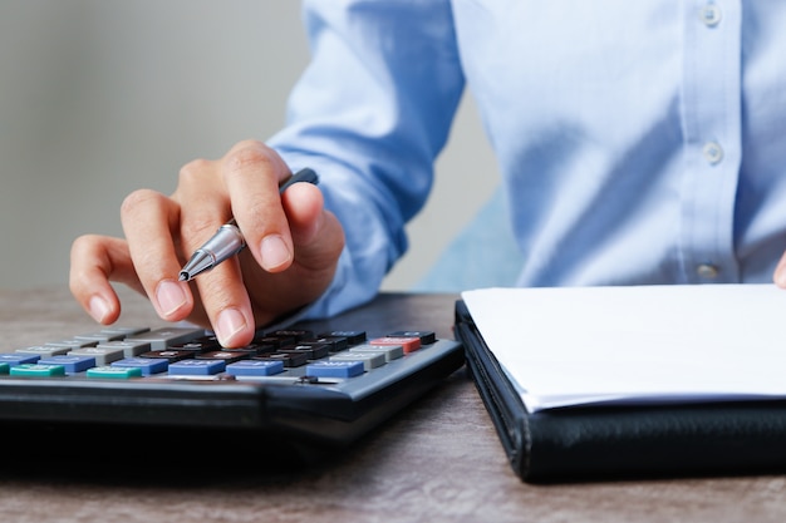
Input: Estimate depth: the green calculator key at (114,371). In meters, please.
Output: Approx. 0.419 metres
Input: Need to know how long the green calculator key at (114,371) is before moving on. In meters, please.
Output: Approx. 0.016 metres
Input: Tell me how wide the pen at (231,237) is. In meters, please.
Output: Approx. 0.011 metres
